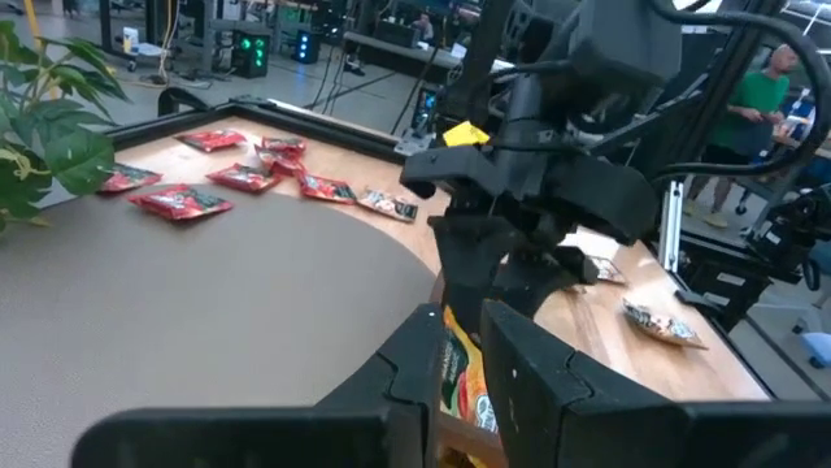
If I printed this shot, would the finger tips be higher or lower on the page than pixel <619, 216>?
lower
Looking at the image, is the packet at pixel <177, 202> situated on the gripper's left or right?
left
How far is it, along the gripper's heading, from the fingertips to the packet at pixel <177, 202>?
about 11.5 in
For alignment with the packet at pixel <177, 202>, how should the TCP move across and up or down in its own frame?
left: 9.6 in, down: 1.9 in
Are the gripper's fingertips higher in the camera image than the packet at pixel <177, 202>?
no
